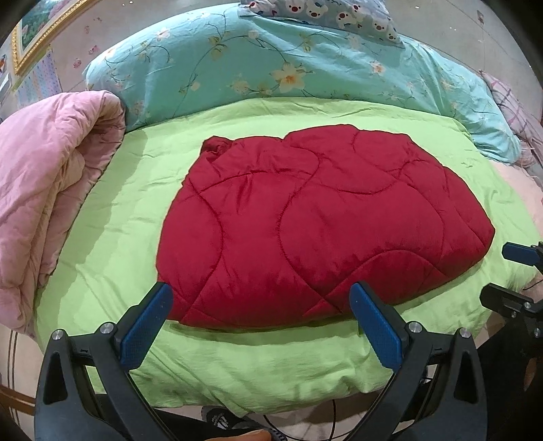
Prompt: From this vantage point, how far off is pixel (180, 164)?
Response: Roughly 0.472 meters.

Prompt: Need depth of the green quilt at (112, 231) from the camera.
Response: Roughly 0.355 meters.

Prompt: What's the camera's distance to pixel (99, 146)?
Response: Roughly 0.500 meters.

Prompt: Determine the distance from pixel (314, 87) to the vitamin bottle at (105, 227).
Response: No vitamin bottle in this image.

